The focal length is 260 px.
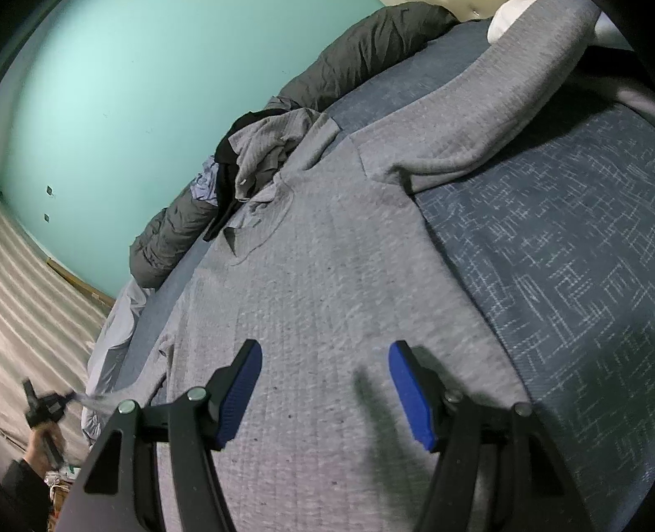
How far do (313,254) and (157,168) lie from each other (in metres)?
1.344

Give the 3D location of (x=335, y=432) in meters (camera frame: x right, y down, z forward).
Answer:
(0.005, 0.100, 0.130)

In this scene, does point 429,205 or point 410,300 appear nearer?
point 410,300

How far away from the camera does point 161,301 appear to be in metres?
0.837

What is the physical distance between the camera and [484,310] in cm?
11.7

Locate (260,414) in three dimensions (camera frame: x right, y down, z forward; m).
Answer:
(-0.056, 0.122, 0.180)

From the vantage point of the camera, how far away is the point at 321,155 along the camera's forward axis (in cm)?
49.7

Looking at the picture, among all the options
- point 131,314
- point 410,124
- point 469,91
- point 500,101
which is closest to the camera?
point 500,101

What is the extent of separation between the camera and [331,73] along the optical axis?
0.646m

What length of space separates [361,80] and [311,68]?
188 mm

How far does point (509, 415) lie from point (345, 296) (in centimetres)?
14.5

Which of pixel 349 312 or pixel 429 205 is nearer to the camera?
pixel 349 312

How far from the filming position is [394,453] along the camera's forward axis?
99mm

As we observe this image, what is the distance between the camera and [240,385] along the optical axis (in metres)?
0.083

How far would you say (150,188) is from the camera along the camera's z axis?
1155mm

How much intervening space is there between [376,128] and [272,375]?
32.9cm

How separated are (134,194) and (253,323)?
4.838 ft

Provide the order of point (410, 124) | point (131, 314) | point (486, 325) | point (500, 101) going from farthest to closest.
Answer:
point (131, 314)
point (410, 124)
point (500, 101)
point (486, 325)

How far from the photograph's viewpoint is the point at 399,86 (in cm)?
46.3

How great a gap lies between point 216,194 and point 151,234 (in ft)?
1.835

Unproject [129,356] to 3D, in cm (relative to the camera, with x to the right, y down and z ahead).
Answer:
(-90.5, 39.4, 84.3)

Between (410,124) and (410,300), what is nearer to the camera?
(410,300)

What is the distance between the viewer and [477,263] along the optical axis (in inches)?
5.46
